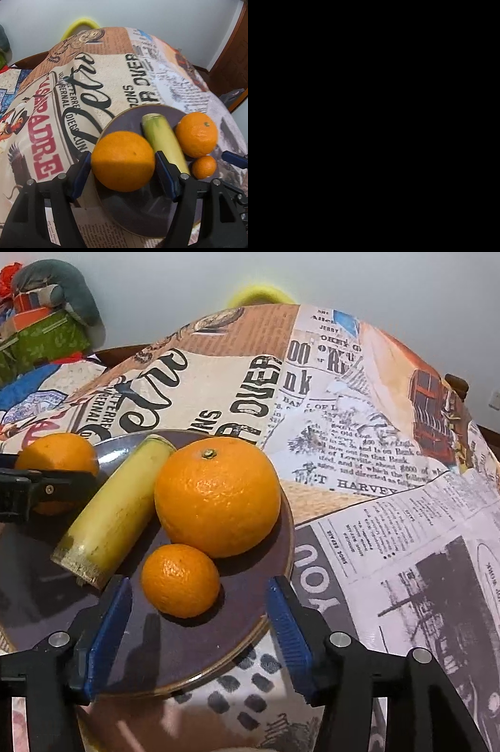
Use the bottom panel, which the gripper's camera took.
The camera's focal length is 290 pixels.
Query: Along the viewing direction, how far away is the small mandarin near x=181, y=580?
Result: Maybe 122 mm.
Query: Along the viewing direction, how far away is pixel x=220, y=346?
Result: Maybe 383 mm.
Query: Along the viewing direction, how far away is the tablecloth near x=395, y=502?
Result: Maybe 195 mm.
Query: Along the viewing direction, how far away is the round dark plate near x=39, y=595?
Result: Maybe 137 mm.
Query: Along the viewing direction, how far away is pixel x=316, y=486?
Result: Maybe 206 mm.
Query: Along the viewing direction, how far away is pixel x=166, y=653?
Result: Maybe 120 mm.
